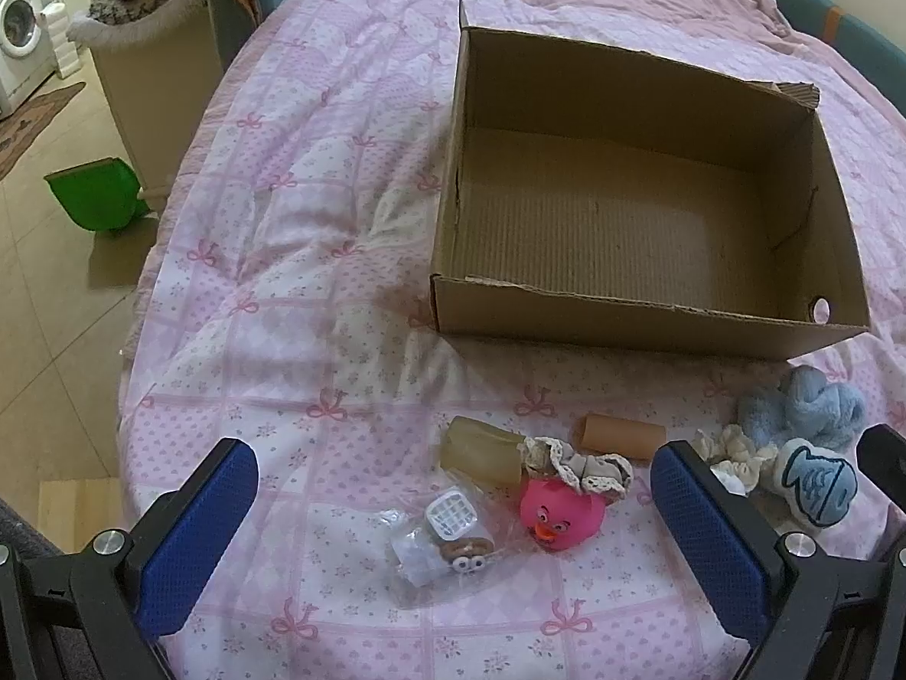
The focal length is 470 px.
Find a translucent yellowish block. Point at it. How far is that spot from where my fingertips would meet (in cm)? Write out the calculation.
Where the fingertips would meet: pixel (453, 426), depth ~ 13.1 cm
Translucent yellowish block: pixel (482, 449), depth ~ 24.5 cm
Ahead = object depth - fingertip depth = 24.5 - 13.1 = 11.4 cm
Right of the fingertips ~ 1.5 cm
Down from the fingertips ~ 4.3 cm
Straight-line distance = sqrt(ahead**2 + right**2 + down**2) = sqrt(11.4**2 + 1.5**2 + 4.3**2) = 12.3 cm
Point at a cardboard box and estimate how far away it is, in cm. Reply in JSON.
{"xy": [643, 211], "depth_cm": 34.9}
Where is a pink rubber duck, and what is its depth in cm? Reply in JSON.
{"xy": [562, 514], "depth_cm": 20.2}
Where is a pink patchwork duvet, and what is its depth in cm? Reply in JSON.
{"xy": [306, 257], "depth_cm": 32.7}
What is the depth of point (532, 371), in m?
0.289
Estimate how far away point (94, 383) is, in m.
0.764
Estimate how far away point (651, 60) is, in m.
0.274
